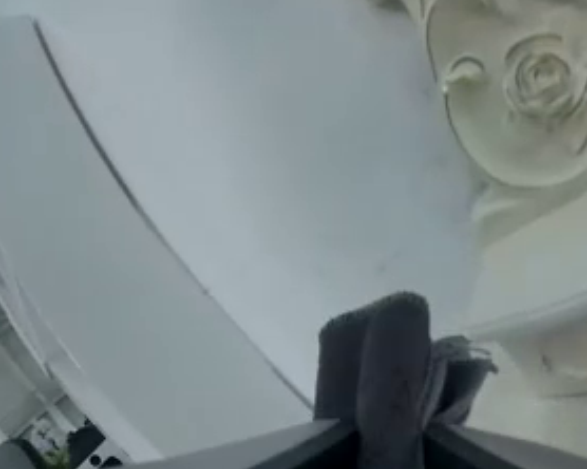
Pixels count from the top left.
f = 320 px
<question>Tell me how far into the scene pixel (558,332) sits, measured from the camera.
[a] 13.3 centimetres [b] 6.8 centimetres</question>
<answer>a</answer>
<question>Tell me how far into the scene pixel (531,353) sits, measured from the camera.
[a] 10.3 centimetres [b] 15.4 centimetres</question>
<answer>b</answer>
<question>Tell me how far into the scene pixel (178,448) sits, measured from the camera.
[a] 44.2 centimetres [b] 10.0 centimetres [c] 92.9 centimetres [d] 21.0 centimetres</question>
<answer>a</answer>
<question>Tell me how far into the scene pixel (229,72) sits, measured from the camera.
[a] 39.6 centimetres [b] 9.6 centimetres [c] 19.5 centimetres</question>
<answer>a</answer>
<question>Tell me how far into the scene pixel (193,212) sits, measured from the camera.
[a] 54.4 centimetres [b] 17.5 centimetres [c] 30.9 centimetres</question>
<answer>a</answer>
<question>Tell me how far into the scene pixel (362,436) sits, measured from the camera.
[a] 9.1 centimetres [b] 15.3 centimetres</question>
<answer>a</answer>
